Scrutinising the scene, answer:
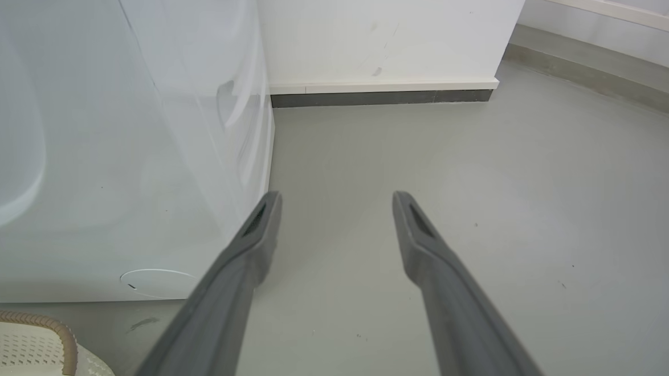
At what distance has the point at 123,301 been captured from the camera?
45.9 cm

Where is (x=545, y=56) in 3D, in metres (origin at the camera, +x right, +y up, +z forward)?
(0.805, 0.501, 1.041)

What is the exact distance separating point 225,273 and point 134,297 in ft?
1.54

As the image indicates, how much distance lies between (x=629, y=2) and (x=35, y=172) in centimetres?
167.5

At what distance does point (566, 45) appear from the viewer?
3.557ft

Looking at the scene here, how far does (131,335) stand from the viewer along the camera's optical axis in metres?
0.43

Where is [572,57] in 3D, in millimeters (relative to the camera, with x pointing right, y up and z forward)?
(895, 490, 1019)

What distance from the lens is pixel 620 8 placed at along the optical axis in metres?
0.97

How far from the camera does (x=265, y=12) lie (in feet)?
2.20

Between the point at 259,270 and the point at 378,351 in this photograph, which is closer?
the point at 259,270

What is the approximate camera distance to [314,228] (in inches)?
22.58

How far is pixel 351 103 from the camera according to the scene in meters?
0.86

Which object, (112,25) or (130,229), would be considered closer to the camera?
(112,25)

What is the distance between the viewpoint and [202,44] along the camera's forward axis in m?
0.27

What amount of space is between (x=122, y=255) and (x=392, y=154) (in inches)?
23.24

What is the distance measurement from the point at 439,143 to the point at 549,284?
0.41 meters

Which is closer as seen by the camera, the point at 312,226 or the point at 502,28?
the point at 312,226

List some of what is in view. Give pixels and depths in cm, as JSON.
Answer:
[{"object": "dark skirting strip", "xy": [379, 96], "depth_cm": 84.5}]
